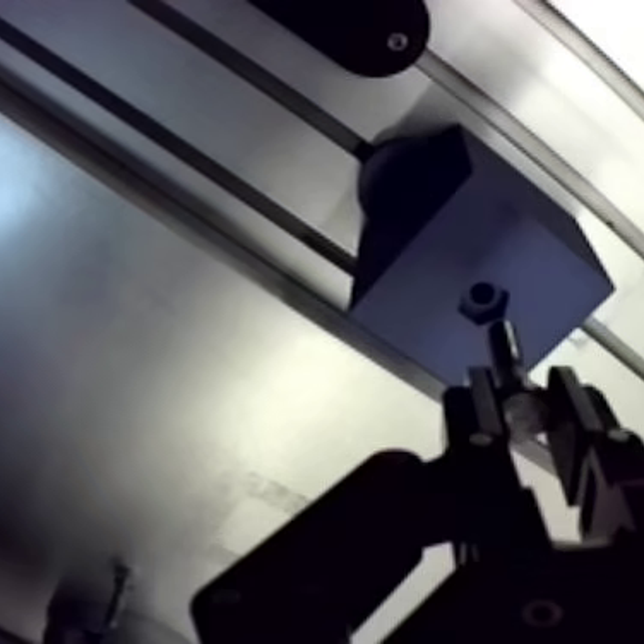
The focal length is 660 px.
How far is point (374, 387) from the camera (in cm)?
34.4
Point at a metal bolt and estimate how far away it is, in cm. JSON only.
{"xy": [398, 38], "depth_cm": 25.1}
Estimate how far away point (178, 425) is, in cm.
36.0
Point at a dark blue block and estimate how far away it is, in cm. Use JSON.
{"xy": [466, 226], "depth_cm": 23.1}
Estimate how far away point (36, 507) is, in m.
0.40
